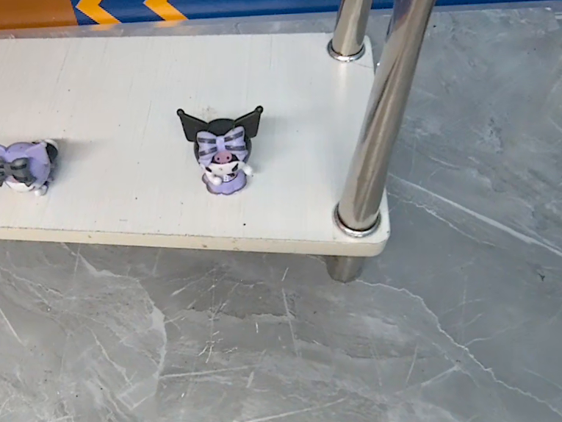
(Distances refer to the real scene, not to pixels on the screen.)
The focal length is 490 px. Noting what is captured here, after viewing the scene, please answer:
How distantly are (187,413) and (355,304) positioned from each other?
0.477 ft

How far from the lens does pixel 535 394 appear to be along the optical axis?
1.178ft

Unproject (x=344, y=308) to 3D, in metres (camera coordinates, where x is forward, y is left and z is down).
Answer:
(0.384, -0.044, 0.069)

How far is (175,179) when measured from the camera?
359 millimetres

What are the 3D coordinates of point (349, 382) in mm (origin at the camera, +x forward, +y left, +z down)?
(354, -44, 112)

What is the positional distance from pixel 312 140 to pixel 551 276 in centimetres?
19.9

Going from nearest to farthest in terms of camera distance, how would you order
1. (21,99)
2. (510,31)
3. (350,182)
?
(350,182) → (21,99) → (510,31)

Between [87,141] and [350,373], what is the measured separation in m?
0.257

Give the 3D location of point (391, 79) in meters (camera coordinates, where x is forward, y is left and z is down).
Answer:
(0.244, -0.048, -0.056)

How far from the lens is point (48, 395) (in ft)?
1.088

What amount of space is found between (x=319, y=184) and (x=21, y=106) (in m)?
0.256

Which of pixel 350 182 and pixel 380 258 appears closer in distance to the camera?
pixel 350 182

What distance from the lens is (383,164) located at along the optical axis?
288mm

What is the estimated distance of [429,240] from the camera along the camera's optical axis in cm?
41.9

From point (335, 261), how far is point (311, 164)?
2.78 inches

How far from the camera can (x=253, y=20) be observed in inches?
22.74

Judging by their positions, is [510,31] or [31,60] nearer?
[31,60]

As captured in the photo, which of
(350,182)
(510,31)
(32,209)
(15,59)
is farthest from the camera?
(510,31)

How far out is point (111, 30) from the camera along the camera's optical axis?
22.63 inches

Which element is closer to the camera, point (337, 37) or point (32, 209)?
point (32, 209)

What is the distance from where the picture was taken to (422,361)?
1.200ft

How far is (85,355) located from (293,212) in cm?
18.4

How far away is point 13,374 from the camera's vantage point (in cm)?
33.7
